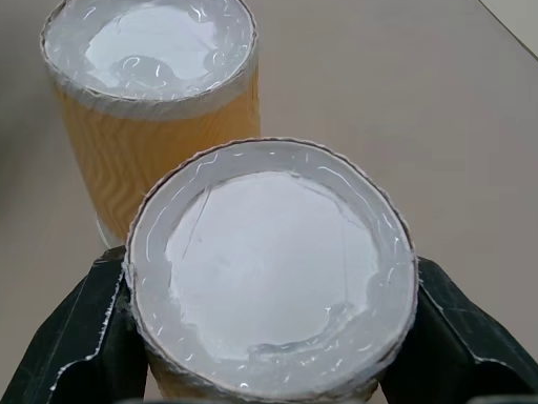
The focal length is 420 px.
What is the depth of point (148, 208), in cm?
7.6
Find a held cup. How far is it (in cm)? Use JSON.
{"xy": [271, 269], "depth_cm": 7.2}
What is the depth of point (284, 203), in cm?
7.7
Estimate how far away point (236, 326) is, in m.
0.07
